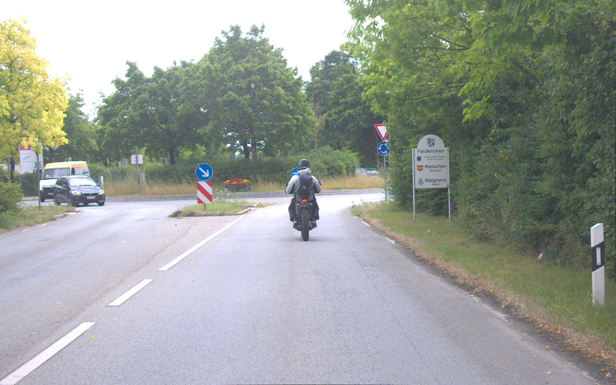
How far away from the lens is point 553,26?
14.4 metres

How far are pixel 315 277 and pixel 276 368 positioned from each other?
726 centimetres

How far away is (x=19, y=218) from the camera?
103ft

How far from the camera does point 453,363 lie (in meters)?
8.72

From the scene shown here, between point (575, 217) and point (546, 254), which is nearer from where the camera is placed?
point (575, 217)

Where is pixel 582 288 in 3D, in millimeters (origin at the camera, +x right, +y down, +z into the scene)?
(3462, 1249, 13773)

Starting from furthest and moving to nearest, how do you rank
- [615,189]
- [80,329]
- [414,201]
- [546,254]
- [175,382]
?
[414,201], [546,254], [615,189], [80,329], [175,382]

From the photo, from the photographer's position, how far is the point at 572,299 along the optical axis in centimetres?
1206

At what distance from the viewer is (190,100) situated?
71.9 metres

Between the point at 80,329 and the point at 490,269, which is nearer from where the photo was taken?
the point at 80,329

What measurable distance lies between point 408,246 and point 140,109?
45708mm

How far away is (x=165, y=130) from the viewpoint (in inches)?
2806

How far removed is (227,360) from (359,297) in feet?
15.4

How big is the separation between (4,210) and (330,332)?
22.8 metres

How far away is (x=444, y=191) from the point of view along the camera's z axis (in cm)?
3485

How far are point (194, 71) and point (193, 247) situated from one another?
4214 centimetres

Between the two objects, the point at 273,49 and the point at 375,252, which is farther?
the point at 273,49

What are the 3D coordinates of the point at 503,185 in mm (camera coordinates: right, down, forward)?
(4065, -69, 22587)

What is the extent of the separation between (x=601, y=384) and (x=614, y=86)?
653 centimetres

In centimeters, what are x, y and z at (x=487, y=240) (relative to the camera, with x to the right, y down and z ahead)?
(376, 106, 2271)

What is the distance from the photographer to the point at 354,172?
217ft

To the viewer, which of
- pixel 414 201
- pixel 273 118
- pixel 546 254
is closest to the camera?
pixel 546 254

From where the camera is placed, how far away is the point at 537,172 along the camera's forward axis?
1828 cm
